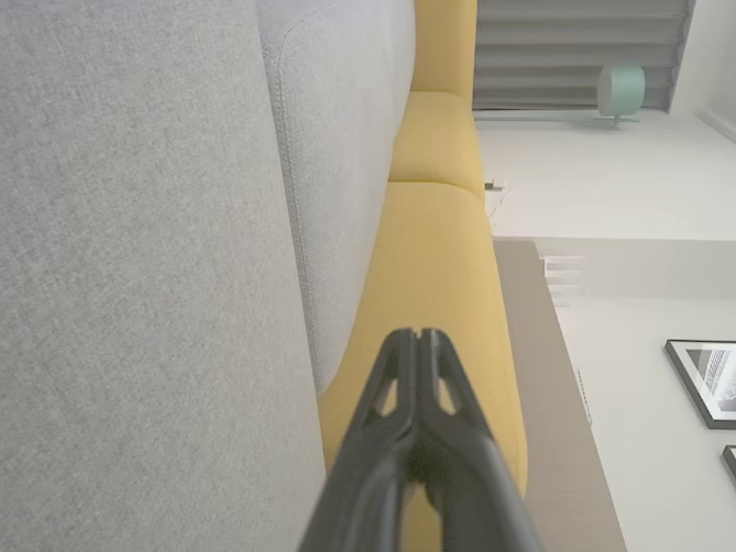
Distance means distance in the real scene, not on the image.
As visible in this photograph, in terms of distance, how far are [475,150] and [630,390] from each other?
107.1 centimetres

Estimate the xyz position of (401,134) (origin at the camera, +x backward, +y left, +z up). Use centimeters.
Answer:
(-209.5, -12.9, 54.4)

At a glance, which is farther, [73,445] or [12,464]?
[73,445]

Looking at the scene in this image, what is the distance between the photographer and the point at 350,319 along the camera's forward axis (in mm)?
937

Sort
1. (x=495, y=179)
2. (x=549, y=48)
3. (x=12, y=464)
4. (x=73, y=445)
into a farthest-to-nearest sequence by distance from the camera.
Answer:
1. (x=549, y=48)
2. (x=495, y=179)
3. (x=73, y=445)
4. (x=12, y=464)

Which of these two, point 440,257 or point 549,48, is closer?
point 440,257

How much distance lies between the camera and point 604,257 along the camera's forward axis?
206.8cm

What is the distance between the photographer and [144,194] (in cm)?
23.8

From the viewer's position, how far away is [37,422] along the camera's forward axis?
0.597 feet

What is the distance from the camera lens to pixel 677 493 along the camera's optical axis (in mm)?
1356

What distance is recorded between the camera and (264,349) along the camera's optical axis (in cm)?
38.2

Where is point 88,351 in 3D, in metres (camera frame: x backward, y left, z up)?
(-0.205, 0.102, -0.028)

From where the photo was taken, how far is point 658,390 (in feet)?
5.544

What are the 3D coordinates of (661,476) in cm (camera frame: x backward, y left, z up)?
(-140.2, -81.4, -55.8)

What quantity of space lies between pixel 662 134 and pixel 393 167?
2.194 m

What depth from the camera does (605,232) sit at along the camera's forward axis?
6.768 ft

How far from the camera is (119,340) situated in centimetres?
22.2

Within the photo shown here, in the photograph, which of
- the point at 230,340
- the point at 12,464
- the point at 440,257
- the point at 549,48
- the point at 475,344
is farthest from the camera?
the point at 549,48

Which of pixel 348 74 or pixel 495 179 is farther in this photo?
pixel 495 179

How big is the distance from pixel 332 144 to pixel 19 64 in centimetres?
56.6

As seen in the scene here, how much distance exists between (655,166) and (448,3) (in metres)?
1.329

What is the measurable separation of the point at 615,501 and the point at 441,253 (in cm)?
80.4

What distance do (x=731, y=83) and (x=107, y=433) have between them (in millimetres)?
4069
